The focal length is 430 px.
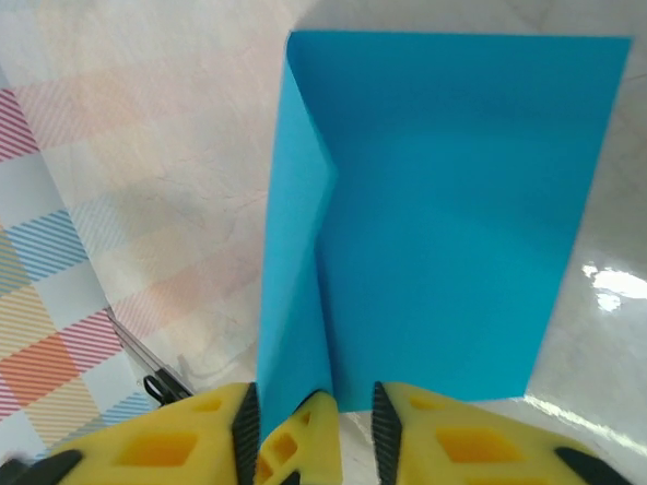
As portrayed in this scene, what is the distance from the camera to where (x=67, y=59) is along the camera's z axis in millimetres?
311

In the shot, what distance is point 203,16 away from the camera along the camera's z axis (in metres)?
0.17

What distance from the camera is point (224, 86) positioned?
0.585ft

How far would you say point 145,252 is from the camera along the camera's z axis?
370 mm

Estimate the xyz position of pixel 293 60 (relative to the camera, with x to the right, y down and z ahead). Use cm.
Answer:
(-0.9, -5.7, 13.3)

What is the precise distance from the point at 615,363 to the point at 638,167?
0.05 m

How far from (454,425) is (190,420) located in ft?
0.14

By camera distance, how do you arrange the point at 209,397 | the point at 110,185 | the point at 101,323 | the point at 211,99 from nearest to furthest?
the point at 209,397 < the point at 211,99 < the point at 110,185 < the point at 101,323

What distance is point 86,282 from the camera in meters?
0.66

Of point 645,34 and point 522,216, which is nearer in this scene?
point 645,34

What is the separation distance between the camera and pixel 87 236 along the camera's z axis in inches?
21.09

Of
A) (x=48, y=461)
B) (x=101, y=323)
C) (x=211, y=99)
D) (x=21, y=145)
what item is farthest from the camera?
(x=101, y=323)

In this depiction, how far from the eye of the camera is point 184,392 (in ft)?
1.60

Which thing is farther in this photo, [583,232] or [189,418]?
[583,232]

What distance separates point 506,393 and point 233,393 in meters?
0.09

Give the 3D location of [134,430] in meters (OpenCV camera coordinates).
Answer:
(-0.031, 0.031, 0.069)

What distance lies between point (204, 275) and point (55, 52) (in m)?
0.22

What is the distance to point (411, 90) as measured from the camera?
0.370ft

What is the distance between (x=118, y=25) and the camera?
22.7 cm

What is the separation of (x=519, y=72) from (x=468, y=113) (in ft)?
0.05

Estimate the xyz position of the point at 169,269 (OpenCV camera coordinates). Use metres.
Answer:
(-0.123, 0.021, 0.338)

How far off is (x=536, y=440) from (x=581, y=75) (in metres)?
0.07

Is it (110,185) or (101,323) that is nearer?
(110,185)
